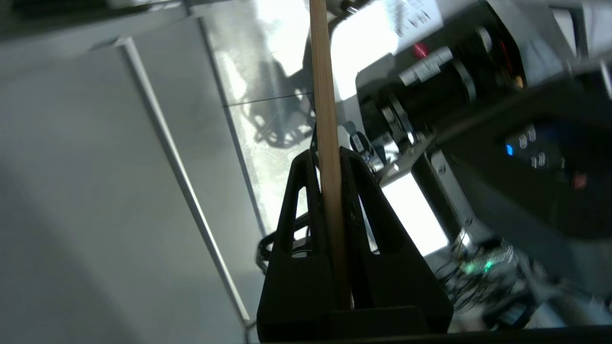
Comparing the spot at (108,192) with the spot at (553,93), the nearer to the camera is the spot at (108,192).
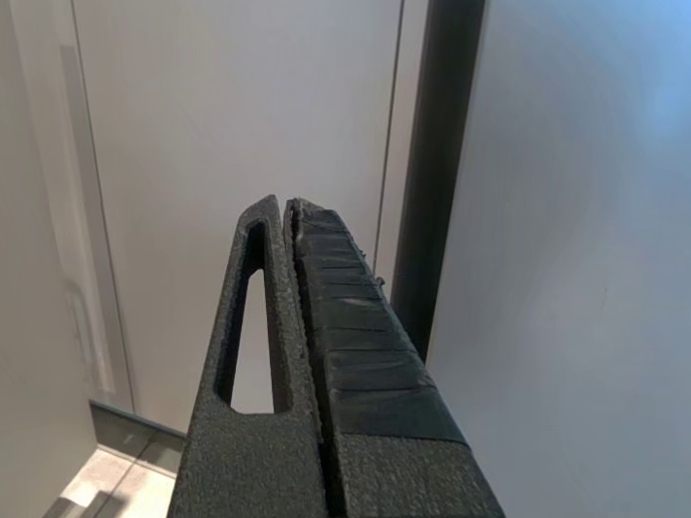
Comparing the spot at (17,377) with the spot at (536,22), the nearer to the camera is the spot at (536,22).
